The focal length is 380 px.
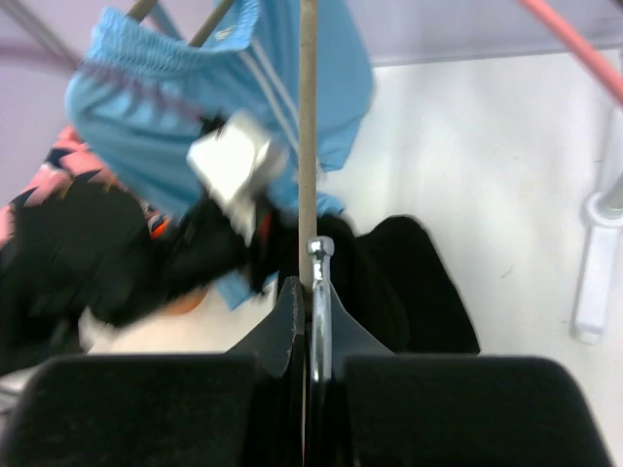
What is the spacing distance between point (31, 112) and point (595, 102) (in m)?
1.103

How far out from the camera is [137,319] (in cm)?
26.2

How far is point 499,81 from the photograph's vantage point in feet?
2.174

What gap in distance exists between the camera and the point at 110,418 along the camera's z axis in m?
0.031

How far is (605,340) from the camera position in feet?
1.575

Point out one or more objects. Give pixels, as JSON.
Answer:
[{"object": "upright grey hanger", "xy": [308, 116]}]

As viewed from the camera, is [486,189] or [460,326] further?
[486,189]

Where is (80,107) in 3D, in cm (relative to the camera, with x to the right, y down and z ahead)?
(-19.5, -10.8, 31.2)

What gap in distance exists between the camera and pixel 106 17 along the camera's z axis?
0.982ft

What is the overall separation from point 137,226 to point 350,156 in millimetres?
513

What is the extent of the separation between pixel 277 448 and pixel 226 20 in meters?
0.435

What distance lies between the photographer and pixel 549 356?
0.490m

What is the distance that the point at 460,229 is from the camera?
58.4 cm

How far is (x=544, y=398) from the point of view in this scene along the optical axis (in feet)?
0.103

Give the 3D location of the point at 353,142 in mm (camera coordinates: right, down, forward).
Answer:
(70, -173, 692)

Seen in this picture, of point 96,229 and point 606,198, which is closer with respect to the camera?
point 96,229

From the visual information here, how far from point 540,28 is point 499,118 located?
17.0 cm

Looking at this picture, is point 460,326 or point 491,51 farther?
point 491,51
